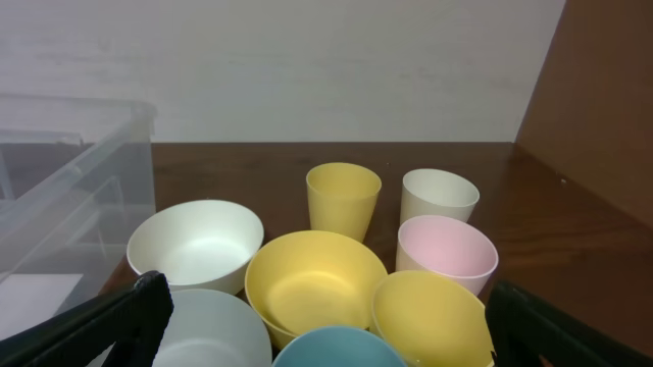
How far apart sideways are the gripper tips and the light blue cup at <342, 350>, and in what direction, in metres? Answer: 0.011 m to the right
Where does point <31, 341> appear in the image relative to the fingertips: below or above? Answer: below
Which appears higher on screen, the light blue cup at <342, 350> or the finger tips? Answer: the finger tips
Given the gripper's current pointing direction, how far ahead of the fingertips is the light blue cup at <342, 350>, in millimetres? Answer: 65 mm
